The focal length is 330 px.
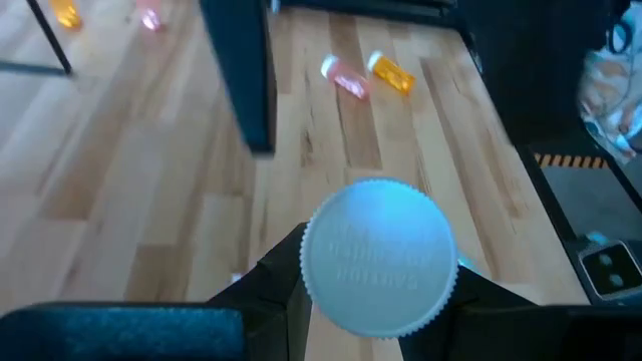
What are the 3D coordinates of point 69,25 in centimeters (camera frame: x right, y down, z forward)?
(-30.2, -18.9, 38.4)

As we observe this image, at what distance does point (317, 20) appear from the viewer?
0.48 m

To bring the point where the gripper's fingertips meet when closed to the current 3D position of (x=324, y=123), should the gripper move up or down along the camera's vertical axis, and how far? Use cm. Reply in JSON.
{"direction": "up", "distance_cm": 8.6}

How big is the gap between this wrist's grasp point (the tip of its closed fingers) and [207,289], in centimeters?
18.2

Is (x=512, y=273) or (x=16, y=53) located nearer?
(x=512, y=273)

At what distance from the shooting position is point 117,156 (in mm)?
298

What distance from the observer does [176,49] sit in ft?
1.29

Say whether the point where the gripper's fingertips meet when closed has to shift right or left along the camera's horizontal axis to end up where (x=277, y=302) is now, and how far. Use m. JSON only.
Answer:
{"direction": "left", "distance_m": 0.018}

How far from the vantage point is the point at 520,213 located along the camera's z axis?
1.131ft

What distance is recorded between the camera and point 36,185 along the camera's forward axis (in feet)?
0.89

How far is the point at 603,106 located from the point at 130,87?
96.51 inches

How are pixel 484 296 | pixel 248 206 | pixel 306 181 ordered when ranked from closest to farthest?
pixel 484 296, pixel 248 206, pixel 306 181

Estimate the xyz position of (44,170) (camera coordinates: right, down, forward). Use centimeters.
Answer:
(-24.1, -1.1, 27.8)

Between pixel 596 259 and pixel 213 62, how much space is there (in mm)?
472

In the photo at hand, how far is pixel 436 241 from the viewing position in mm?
61

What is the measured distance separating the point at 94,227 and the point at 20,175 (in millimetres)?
84

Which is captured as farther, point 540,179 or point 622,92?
point 622,92

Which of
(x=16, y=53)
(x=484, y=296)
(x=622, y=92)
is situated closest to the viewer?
(x=484, y=296)

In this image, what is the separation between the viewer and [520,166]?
384 millimetres

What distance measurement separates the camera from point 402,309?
60mm

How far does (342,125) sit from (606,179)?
6.499 ft

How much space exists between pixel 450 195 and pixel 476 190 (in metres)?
0.04

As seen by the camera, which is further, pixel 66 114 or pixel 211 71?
pixel 211 71

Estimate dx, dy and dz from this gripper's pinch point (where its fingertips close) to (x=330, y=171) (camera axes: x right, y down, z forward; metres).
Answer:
(-0.002, -0.031, 0.221)

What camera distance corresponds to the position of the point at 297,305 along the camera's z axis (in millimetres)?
65

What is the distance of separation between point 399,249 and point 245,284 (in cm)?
3.1

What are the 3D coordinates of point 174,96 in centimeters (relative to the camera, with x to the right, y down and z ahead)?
(-16.2, -9.4, 35.1)
